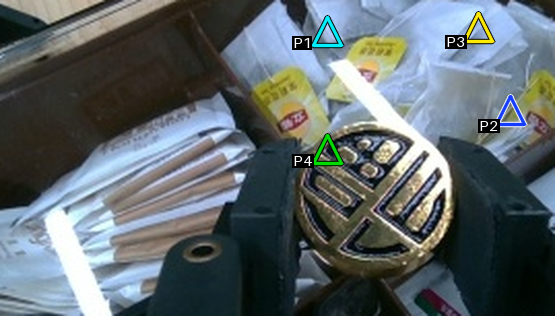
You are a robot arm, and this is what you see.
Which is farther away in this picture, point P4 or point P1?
Point P1.
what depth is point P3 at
16 cm.
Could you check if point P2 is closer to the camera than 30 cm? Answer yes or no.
Yes.
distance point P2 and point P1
8 cm.
